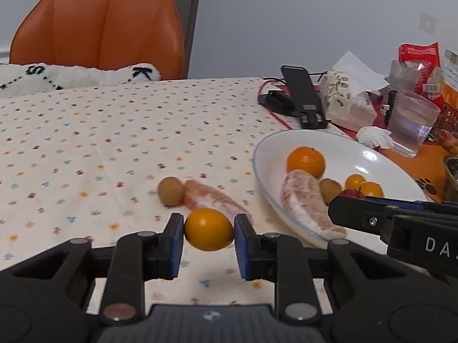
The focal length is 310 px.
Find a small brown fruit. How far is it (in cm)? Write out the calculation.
Location: (170, 190)
Edge pixels: (170, 176), (170, 207)
Size in pixels = 207 - 176 = 31 px
True size: about 2.7 cm
Distance from the camera = focal length * true size / size in pixels = 310 * 2.7 / 31 = 27.0 cm
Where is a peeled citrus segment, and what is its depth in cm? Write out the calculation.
Location: (212, 198)
Edge pixels: (185, 192), (246, 210)
Size in pixels = sqrt((246 - 185)^2 + (210 - 192)^2) = 64 px
True size: about 5.7 cm
Distance from the camera = focal length * true size / size in pixels = 310 * 5.7 / 64 = 27.6 cm
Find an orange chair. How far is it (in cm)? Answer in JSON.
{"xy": [102, 34], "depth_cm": 76.9}
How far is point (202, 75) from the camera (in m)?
1.810
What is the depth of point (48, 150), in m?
0.319
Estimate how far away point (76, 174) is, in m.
0.292
